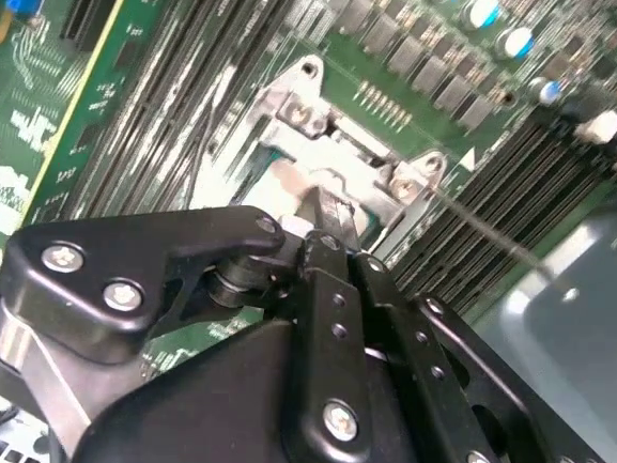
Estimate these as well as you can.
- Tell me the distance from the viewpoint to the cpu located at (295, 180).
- 0.154 metres
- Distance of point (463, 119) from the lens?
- 0.147 metres
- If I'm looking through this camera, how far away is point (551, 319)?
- 0.164 metres
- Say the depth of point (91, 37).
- 0.135 metres
